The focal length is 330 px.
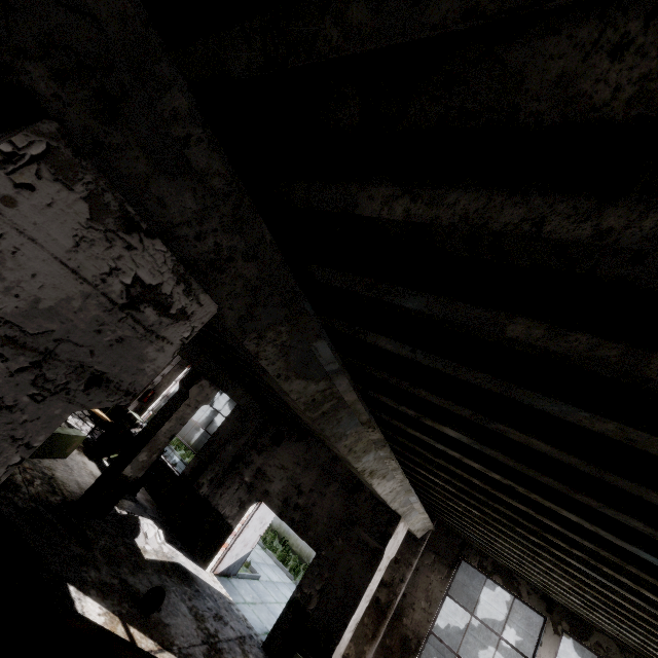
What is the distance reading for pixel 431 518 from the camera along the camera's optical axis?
7848 mm

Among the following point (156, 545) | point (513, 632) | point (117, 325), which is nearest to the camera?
point (117, 325)

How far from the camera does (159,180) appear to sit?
1231 mm

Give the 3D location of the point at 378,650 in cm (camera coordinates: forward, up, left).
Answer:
(693, -677, -105)

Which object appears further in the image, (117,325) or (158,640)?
(158,640)

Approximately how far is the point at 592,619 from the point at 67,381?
330 inches

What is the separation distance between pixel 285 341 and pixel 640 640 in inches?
267

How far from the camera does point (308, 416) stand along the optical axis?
8.54 ft

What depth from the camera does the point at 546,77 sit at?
2.66 ft

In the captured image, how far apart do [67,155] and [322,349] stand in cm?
155

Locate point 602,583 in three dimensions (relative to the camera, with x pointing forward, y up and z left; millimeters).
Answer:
(3602, -2786, -2999)

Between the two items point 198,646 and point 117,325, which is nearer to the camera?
point 117,325

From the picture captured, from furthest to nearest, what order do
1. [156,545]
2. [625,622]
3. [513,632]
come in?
[513,632]
[156,545]
[625,622]

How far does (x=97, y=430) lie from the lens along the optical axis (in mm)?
11906

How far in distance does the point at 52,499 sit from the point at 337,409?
814 cm

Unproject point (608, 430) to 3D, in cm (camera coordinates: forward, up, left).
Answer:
(145, -45, -123)

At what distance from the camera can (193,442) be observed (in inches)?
953

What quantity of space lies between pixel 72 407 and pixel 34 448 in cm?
16

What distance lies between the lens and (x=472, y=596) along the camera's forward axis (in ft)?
47.0

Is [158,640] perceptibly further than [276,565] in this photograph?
No

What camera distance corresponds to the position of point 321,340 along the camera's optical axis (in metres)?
2.12

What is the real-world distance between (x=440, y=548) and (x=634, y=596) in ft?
17.0

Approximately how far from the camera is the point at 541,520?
3273mm
